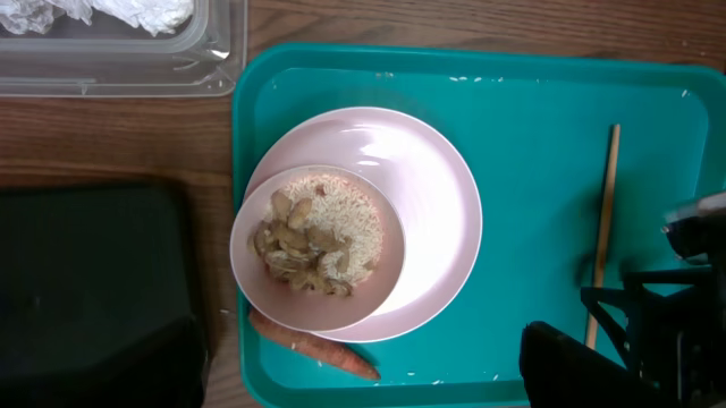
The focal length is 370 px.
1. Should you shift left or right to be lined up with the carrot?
left
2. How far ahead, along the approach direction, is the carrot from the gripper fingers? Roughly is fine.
roughly 15 cm
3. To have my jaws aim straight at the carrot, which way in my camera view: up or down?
down
